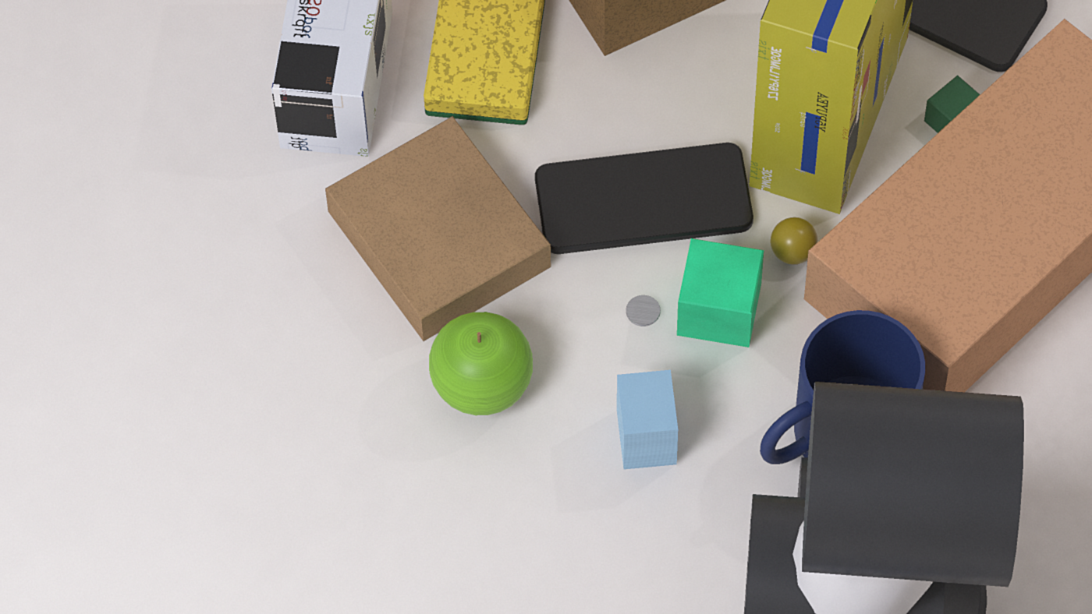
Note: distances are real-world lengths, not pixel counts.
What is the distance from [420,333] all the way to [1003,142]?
409 millimetres

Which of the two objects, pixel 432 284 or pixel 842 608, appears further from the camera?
pixel 432 284

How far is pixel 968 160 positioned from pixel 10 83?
0.666 meters

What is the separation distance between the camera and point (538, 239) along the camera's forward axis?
2.532 metres

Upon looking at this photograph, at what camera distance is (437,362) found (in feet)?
8.107

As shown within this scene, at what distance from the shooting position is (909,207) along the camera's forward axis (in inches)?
98.40

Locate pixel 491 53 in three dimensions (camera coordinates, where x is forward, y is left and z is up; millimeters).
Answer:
(2612, 37, 175)

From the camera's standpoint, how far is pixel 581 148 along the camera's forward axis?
102.52 inches

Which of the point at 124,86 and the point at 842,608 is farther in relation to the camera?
the point at 124,86

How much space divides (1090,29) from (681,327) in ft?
1.236

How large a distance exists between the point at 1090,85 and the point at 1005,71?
100 mm

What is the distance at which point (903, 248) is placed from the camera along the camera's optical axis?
8.152ft

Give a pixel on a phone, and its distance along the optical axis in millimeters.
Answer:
[643,198], 2575 millimeters

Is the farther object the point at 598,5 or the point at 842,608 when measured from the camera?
the point at 598,5

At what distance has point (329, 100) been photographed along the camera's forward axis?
254.3 centimetres

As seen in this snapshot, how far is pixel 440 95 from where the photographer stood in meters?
2.597

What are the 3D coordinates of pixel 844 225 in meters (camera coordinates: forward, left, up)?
(2.493, -0.196, 0.054)

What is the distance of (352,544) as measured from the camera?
2.464 metres
